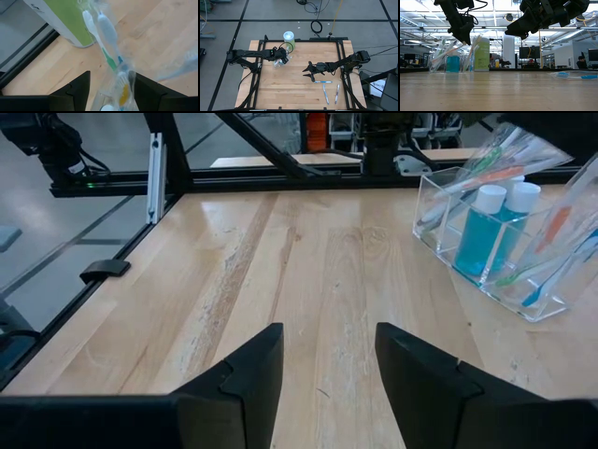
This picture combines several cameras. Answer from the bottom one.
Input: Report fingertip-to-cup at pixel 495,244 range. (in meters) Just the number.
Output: 0.250
